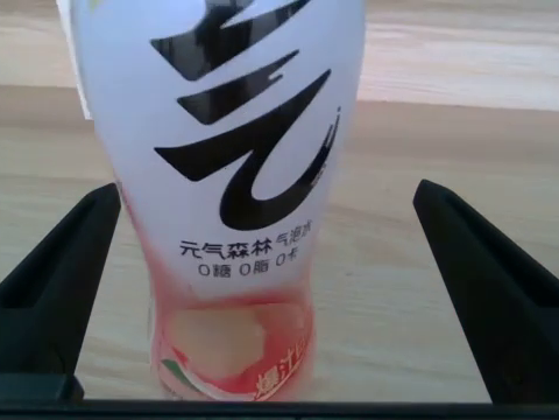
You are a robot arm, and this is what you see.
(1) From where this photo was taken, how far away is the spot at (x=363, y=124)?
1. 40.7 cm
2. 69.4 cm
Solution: 1
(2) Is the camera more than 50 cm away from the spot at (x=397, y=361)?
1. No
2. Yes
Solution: 1
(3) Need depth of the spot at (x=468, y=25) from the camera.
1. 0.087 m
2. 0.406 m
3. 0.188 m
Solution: 2
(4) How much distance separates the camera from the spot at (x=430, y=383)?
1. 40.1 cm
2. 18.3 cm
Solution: 2
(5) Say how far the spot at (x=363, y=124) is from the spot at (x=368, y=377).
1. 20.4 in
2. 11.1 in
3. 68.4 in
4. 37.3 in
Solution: 2
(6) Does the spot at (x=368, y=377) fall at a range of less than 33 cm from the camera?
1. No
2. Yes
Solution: 2
